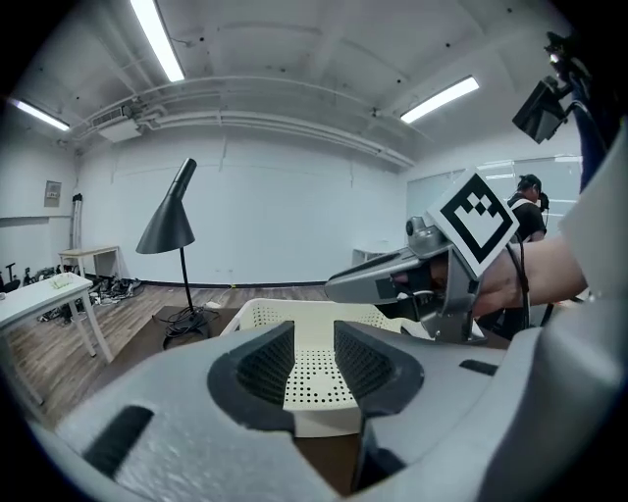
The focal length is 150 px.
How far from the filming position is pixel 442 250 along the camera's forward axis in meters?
0.093

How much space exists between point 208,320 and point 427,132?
14.018 feet

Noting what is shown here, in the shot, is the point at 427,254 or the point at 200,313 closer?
the point at 427,254

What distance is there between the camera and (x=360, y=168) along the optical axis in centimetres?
285.5

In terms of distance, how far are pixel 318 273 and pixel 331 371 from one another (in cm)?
260.1

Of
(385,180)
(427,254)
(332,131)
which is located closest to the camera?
(427,254)

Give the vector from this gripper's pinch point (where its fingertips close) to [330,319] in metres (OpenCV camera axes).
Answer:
(0.035, 0.124, 0.248)

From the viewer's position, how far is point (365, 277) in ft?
0.441

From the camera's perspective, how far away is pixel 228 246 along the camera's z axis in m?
2.308

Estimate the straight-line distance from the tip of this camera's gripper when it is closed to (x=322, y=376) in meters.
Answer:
0.281

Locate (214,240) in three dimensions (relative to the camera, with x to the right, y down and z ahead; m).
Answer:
(-1.665, -0.159, 2.225)

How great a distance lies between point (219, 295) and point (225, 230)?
106.6 cm

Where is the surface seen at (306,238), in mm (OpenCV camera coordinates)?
(-122, -209, 2705)

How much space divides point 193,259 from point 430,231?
2967 millimetres

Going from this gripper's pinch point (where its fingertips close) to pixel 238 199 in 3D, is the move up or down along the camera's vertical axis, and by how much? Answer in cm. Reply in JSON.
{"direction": "up", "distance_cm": 90.5}

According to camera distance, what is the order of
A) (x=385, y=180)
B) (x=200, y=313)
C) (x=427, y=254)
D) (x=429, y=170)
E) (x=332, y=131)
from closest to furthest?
(x=427, y=254)
(x=200, y=313)
(x=332, y=131)
(x=429, y=170)
(x=385, y=180)

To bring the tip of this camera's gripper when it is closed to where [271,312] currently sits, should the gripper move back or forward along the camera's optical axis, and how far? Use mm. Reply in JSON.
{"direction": "forward", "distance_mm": 237}

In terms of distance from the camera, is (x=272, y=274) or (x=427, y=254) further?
(x=272, y=274)

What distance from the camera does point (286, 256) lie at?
103.87 inches

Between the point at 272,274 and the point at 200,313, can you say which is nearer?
the point at 200,313

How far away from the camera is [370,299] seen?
13.5 centimetres

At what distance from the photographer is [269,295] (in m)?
2.303

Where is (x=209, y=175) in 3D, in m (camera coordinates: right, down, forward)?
(-1.756, -1.259, 2.052)

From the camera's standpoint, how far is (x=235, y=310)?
1.685ft

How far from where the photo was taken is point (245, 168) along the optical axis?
7.295 ft

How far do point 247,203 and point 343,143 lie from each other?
2.007 metres

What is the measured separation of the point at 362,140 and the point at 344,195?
1.075 meters
